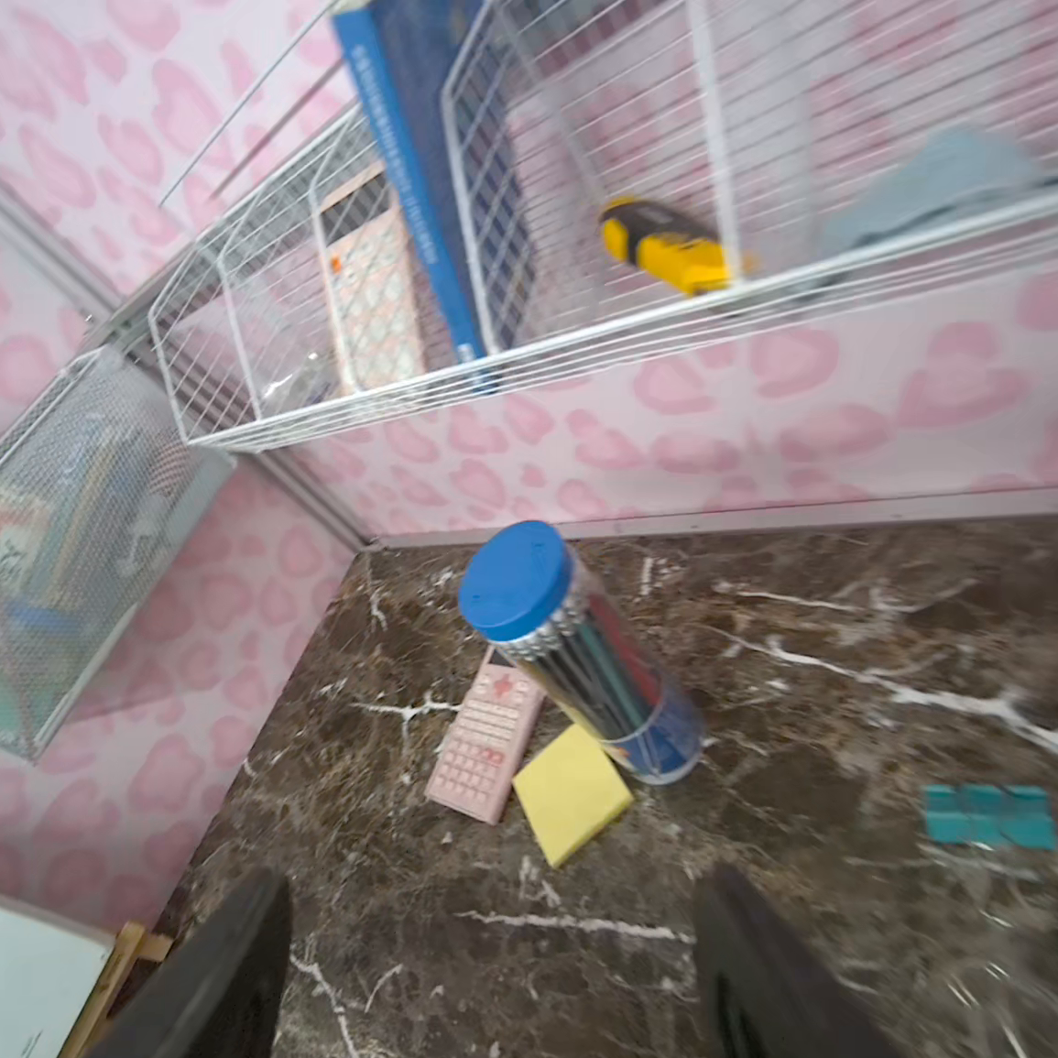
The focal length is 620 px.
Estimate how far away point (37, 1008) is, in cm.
56.2
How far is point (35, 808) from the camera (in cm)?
66.1
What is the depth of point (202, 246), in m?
0.505
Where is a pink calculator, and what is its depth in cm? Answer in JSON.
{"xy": [484, 746], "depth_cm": 52.9}
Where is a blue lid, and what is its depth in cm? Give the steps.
Position in the image: (520, 570)
Edge pixels: (471, 625), (560, 536)
Size in the image = sqrt((560 - 471)**2 + (625 - 536)**2) = 126 px
Actual size ~ 6.5 cm
Distance from the camera = focal length * actual size / size in the image = 620 * 6.5 / 126 = 32.0 cm
